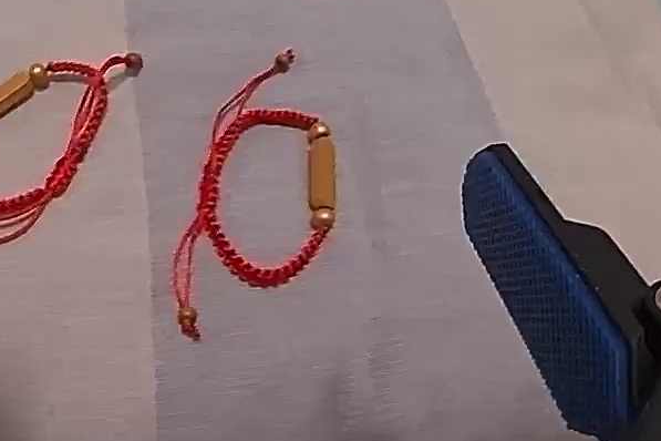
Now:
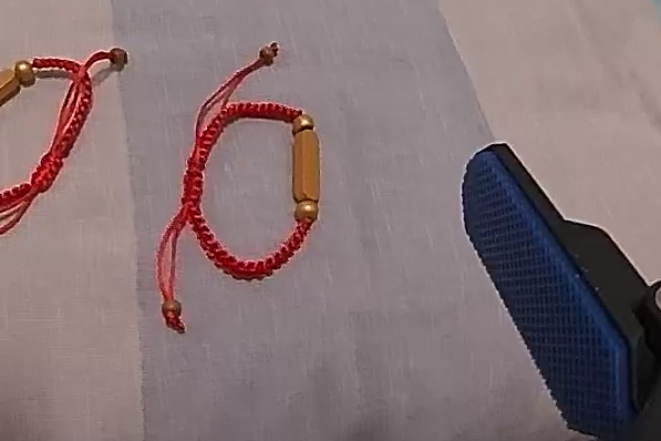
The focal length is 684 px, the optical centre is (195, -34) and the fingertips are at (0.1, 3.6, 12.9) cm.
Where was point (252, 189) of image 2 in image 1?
[268, 195]
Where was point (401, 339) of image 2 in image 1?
[415, 346]
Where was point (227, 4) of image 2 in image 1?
[242, 10]
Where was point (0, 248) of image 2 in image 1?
[13, 252]
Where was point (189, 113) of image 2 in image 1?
[205, 119]
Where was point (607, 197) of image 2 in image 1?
[617, 202]
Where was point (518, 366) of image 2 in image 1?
[527, 369]
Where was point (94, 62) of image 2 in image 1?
[109, 67]
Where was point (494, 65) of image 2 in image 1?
[506, 70]
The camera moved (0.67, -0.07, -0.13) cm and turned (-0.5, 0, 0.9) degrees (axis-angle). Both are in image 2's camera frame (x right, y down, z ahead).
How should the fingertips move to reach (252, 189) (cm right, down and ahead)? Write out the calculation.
Match in image 1: (268, 195)
Lens distortion: small
Corrected for the turn = (268, 195) rotated by (0.5, 0, -0.9) degrees = (271, 187)
Shift in x = 271 - 252 = 19 px
Pixels from centre = 271 - 195 = 76 px
Depth = (focal length × move right - pixels from centre × move ahead) / shift = (684 × 0.67 - 76 × (-0.13)) / 19 = (458.28 - (-9.88)) / 19 = 468.16 / 19 = 24.6 cm
Right of the camera ≈ 2.1 cm
Down from the camera ≈ 8.3 cm
Offset = (right, down, depth) - fingertips = (2.1, 8.3, 24.6) - (0.1, 3.6, 12.9) = (2.0, 4.7, 11.7) cm
Would closing now pinch that exact spot? no
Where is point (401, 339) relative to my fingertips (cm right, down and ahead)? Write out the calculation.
Match in image 1: (415, 346)
Lens distortion: too large to triangulate
Depth ≈ 20.1 cm
Right of the camera ≈ 7.0 cm
Down from the camera ≈ 12.7 cm
Offset = (right, down, depth) - fingertips = (7.0, 12.7, 20.1) - (0.1, 3.6, 12.9) = (6.9, 9.1, 7.2) cm
Would closing now pinch that exact spot? no
